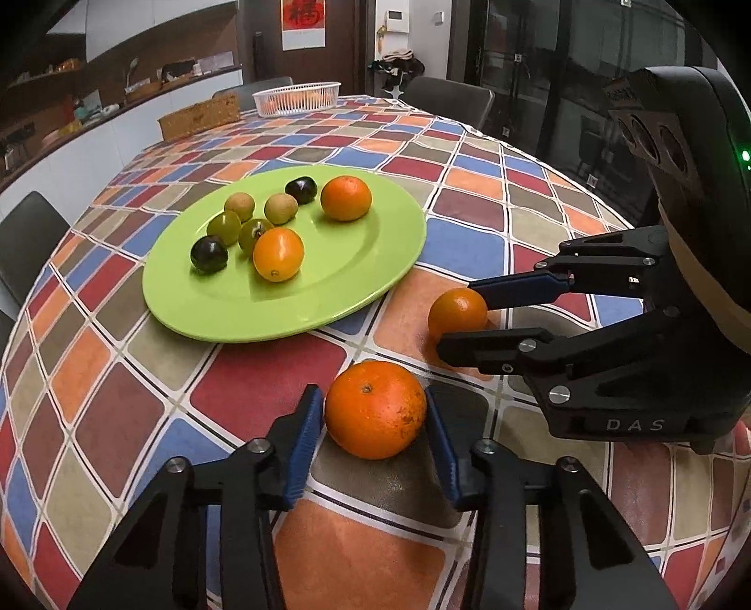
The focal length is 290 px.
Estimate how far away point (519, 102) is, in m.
1.114
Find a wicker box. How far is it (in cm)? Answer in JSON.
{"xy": [200, 119], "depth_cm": 57.9}
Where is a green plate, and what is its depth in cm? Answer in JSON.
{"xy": [356, 281], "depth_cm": 16.2}
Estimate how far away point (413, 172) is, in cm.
31.0
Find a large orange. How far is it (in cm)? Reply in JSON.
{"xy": [375, 408], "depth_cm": 9.8}
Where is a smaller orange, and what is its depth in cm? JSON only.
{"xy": [457, 311], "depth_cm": 13.7}
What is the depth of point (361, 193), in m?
0.206
